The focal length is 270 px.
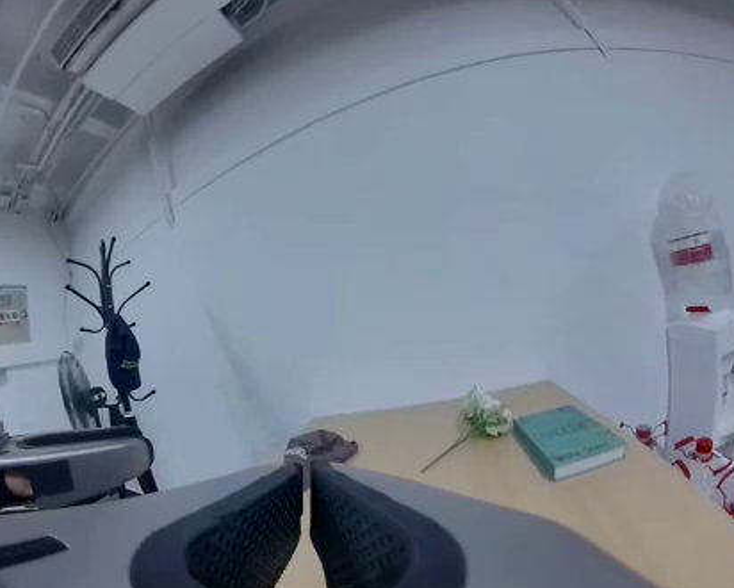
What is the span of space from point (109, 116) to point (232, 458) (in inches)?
124.76

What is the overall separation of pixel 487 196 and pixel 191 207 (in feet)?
5.646

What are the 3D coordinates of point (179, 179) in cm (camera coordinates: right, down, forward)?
(-129.9, -88.5, 162.1)

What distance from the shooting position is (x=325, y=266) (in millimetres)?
1327

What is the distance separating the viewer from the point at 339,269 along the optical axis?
4.293 feet

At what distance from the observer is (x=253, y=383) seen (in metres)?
1.375

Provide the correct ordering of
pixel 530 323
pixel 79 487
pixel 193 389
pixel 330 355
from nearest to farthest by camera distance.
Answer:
pixel 79 487, pixel 530 323, pixel 330 355, pixel 193 389

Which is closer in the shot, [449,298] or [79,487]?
[79,487]

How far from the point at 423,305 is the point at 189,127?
207.4cm

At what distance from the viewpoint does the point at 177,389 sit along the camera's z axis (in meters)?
1.507

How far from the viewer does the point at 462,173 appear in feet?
3.999

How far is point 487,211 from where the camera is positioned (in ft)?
3.893

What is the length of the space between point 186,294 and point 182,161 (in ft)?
3.348

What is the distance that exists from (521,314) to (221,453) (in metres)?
1.841

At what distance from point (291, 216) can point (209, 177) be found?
0.734m

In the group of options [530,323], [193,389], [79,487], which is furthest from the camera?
[193,389]

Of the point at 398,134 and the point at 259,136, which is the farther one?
the point at 259,136

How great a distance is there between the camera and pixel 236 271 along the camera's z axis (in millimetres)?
1442

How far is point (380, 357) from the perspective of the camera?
123.8 cm

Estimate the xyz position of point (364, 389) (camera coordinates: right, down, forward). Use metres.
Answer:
(-0.002, 0.445, 1.243)

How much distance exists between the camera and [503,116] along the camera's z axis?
119.7 centimetres

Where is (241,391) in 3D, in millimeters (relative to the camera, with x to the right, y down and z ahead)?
(-712, 559, 1390)

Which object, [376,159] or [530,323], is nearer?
[530,323]
